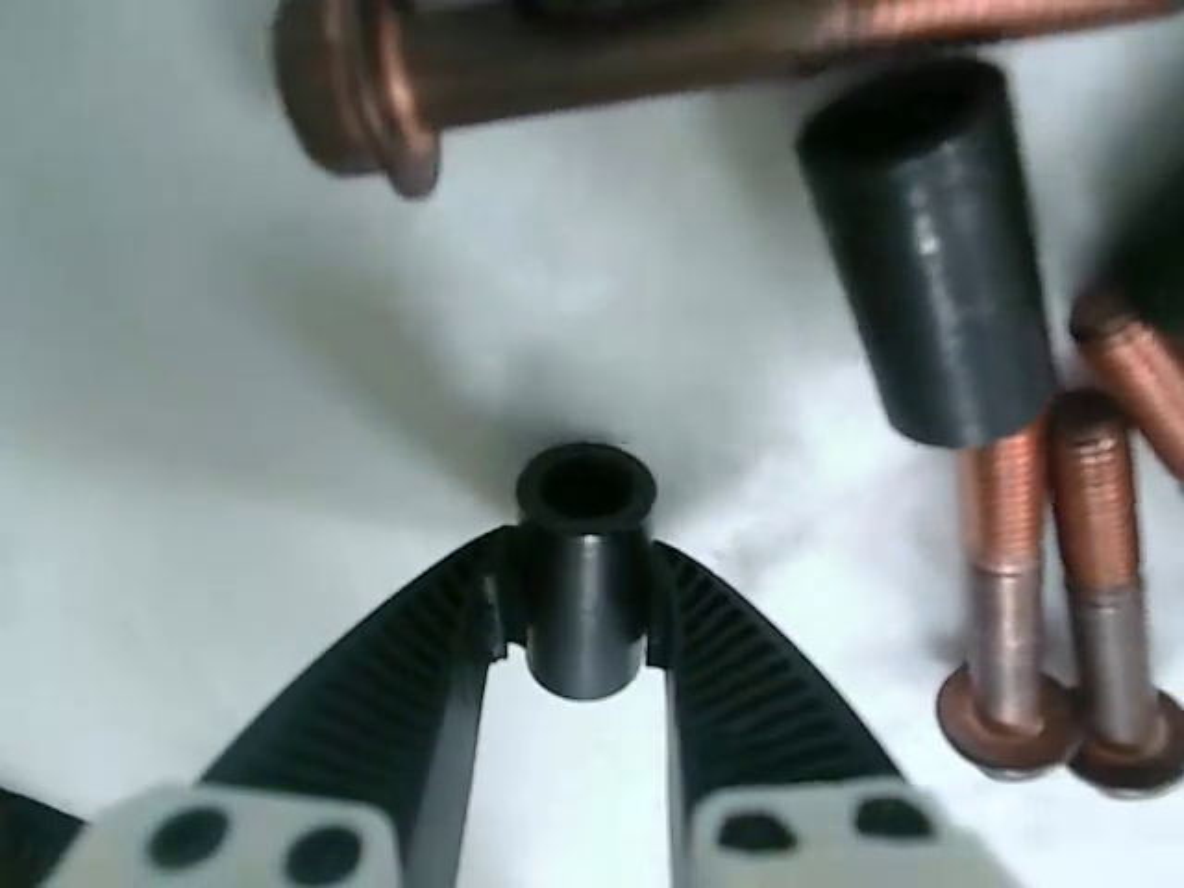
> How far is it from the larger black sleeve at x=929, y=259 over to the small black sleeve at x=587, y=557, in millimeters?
55 mm
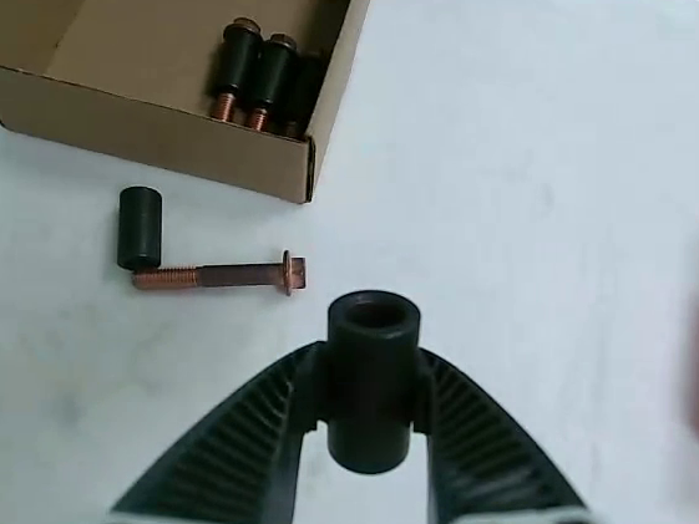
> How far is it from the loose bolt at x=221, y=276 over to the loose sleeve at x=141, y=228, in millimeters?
39 mm
